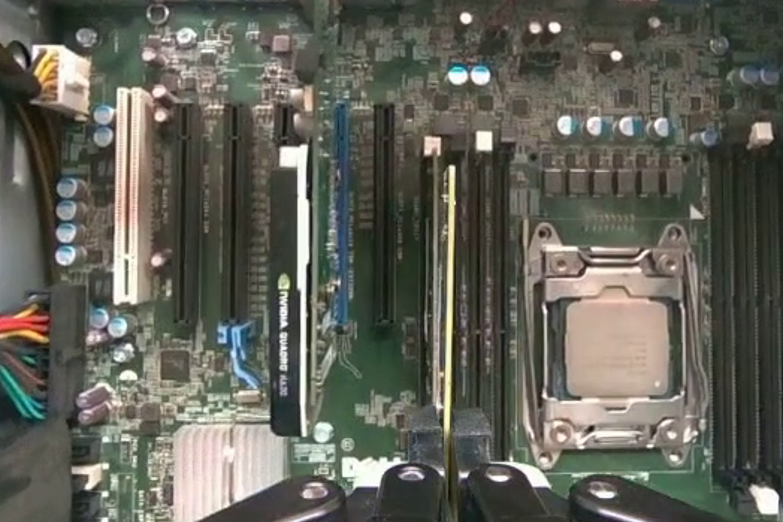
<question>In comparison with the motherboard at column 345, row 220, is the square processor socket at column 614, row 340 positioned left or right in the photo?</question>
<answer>right</answer>
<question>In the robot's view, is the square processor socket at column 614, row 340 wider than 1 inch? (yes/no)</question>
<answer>yes</answer>
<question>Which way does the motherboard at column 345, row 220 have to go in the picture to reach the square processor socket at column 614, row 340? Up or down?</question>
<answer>down</answer>
